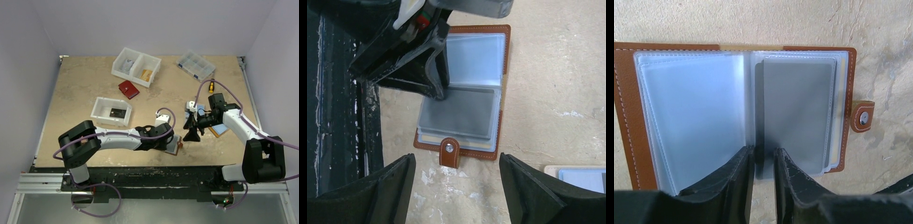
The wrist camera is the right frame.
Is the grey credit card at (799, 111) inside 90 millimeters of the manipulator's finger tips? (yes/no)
yes
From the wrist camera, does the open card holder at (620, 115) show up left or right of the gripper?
Left, no doubt.
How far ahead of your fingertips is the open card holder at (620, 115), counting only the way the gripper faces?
0.5 centimeters or so.
